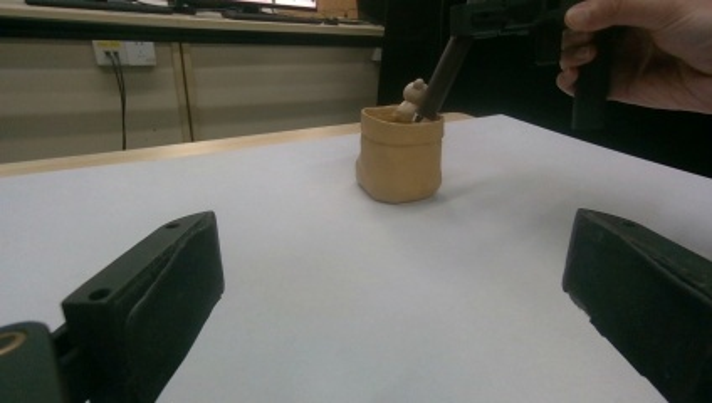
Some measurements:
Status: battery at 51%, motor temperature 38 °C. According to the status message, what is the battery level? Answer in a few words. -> 51%
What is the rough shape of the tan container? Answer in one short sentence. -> It is roughly cylindrical with an open top.
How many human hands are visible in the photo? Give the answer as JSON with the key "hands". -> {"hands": 1}
What's the distance to the tan pot at [398, 153] from the camera position (centimetres)? Answer in a sentence. -> Its depth is about 31.7 centimeters.
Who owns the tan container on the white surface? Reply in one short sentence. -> The photo can't show who owns it.
